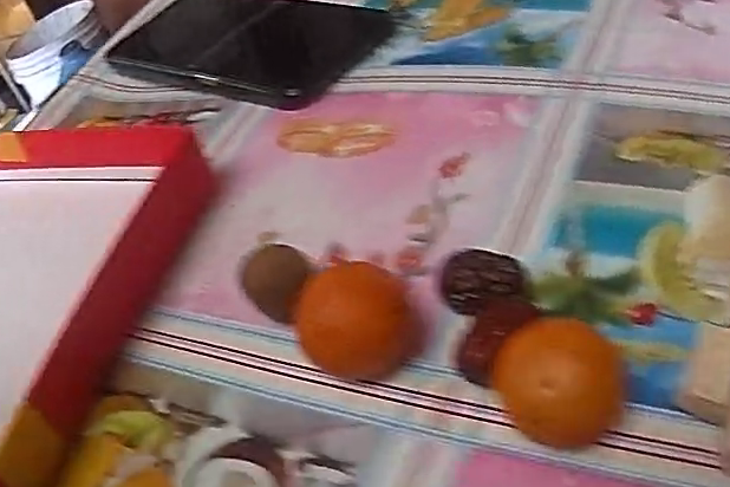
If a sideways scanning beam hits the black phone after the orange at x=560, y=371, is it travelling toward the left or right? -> left
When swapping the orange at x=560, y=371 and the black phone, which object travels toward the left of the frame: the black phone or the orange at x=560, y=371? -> the orange
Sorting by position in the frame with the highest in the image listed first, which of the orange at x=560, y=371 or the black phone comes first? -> the black phone
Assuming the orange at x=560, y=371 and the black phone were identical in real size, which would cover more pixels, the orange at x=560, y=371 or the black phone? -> the orange
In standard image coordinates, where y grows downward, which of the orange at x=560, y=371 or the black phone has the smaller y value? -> the black phone
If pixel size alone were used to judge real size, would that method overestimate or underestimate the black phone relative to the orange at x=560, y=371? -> underestimate
